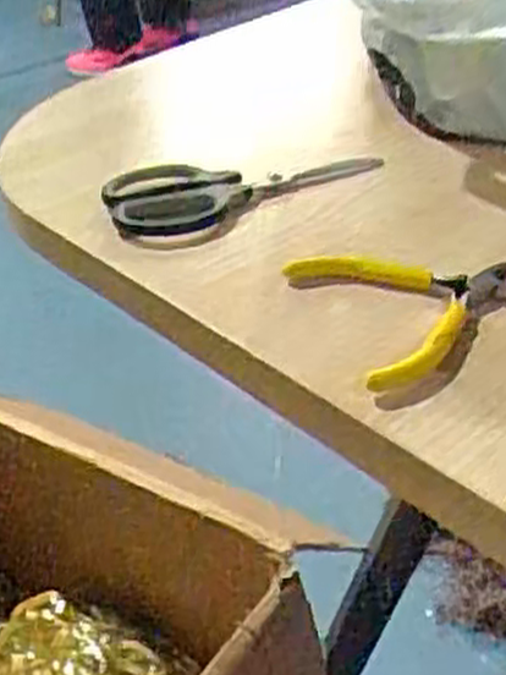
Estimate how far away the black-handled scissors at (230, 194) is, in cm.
52.9
